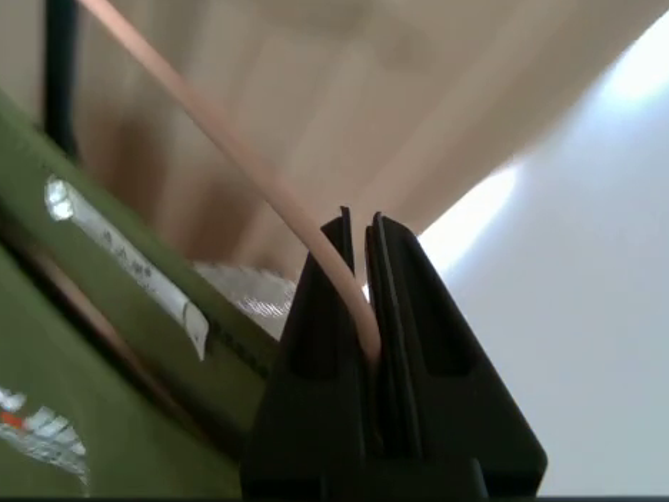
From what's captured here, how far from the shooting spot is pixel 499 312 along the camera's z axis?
36.49 inches

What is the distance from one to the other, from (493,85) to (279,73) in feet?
1.103

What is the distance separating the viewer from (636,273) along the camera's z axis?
74.5 cm

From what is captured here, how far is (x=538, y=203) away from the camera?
2.782 ft

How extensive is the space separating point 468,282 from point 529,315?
0.140 meters

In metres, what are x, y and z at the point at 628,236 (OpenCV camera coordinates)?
(0.472, -0.023, 0.750)

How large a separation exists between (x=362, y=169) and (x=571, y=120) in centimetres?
36.1

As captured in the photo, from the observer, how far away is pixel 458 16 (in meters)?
0.593

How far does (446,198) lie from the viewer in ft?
3.234

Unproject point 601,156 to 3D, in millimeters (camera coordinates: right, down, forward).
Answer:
(436, -154, 765)

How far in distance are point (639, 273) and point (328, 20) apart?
612 mm

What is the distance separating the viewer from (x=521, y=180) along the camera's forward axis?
2.859 feet

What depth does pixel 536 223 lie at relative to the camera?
0.854m

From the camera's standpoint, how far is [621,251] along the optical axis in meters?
0.759

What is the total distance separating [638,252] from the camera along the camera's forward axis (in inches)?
29.22

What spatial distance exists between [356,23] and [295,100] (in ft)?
0.447

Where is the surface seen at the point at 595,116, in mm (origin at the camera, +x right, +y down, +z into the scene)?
(426, -219, 763)

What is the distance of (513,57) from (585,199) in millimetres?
276
